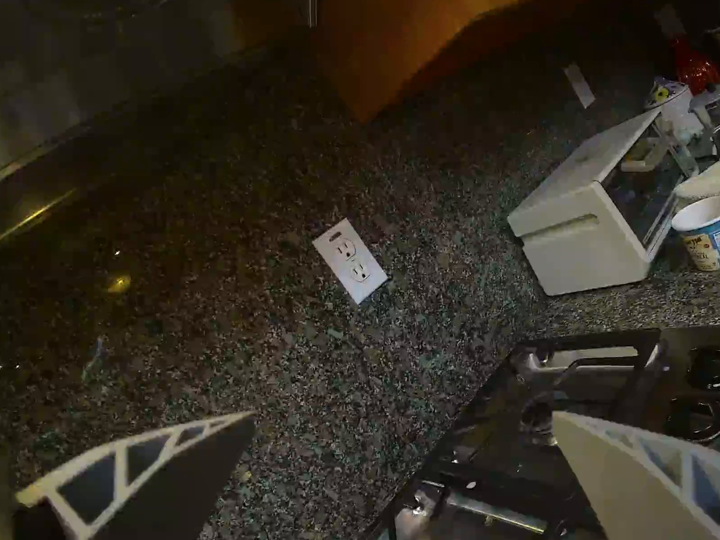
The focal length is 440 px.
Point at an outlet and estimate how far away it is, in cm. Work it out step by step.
Position in the image: (344, 251)
Edge pixels: (328, 229), (372, 291)
Size in the image = √((372 − 328)² + (291 − 229)²) = 76 px
Real size ≈ 11.2 cm
Depth = focal length × real size / size in the image = 440 × 11.2 / 76 = 64.8 cm
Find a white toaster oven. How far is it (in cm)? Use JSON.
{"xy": [591, 229], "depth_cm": 69.8}
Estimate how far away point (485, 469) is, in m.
0.519
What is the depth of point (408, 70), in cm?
55.7
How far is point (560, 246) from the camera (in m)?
0.760
